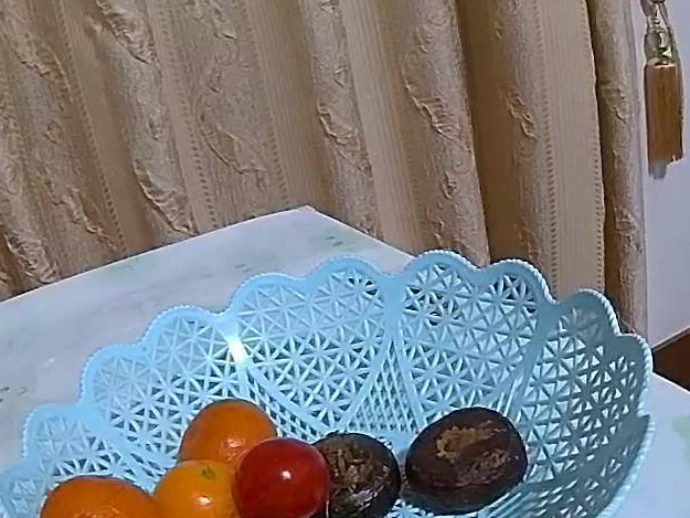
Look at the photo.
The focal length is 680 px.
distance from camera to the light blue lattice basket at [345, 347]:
30.2 cm.
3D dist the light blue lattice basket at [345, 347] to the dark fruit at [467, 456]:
10.0 cm.
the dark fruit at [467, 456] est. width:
4.2 cm.
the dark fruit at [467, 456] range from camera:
22.1 cm.
